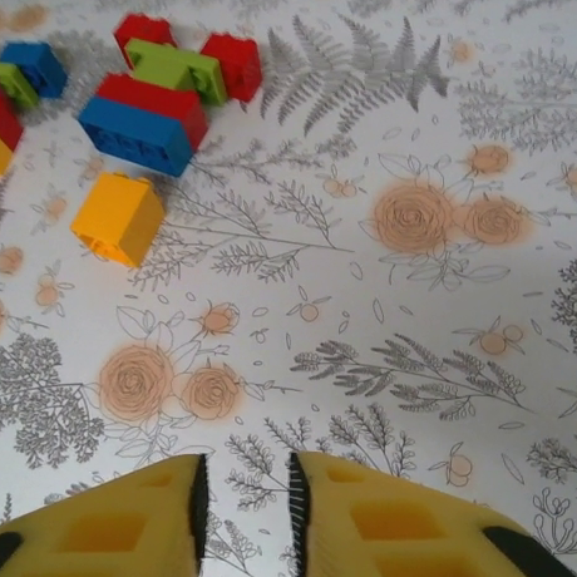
If objects were handed over in order from the top of the image to the bottom, which of the single orange brick seen at (117,217) or the green brick seen at (174,64) would be handed over first?
A: the green brick
B: the single orange brick
A

Does the blue brick seen at (139,137) appear somewhere other than right of the photo's centre?
A: yes
B: no
A

To approach the single orange brick seen at (117,217) from its side facing toward the gripper, should you come in from the right or left, in the camera's view?
A: left
B: right
B

